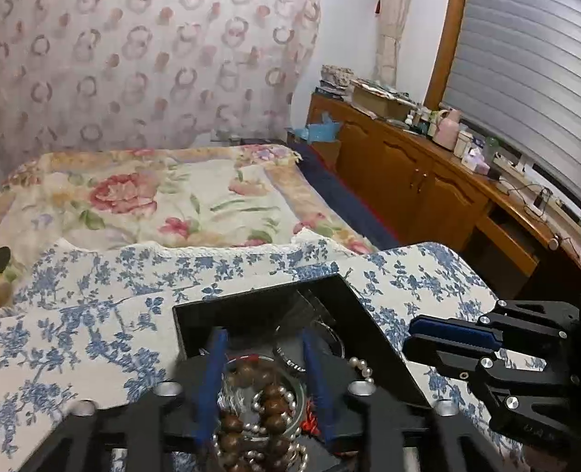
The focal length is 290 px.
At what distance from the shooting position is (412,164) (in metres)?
1.401

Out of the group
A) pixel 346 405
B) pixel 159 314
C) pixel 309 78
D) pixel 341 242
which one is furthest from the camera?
pixel 309 78

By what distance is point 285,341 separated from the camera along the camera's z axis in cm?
22.0

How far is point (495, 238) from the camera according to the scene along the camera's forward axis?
1.034m

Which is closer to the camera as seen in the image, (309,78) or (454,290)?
(454,290)

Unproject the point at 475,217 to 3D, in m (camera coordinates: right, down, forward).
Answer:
(0.856, -0.104, 1.118)

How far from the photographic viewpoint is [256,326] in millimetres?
203

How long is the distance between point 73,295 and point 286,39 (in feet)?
6.472

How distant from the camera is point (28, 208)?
62.4 cm

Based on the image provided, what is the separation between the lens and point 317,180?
3.889ft

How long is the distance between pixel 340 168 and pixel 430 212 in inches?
29.78

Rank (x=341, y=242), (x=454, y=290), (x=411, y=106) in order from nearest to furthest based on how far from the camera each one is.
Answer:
(x=454, y=290) < (x=341, y=242) < (x=411, y=106)

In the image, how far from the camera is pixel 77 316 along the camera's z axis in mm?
187

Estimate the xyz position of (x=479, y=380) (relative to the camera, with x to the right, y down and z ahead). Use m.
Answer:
(0.097, 0.068, 0.106)

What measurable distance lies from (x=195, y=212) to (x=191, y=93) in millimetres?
1256

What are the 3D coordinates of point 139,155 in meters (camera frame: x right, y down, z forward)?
(-0.639, -0.363, 1.077)

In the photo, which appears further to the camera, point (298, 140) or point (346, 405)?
point (298, 140)

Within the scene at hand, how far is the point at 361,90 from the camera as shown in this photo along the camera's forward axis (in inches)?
64.10

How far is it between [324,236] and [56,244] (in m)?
0.750

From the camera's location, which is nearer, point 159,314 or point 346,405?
point 346,405

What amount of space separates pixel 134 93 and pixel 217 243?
4.676ft

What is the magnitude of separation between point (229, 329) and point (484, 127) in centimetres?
188.5

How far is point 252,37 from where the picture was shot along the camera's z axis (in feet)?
5.144
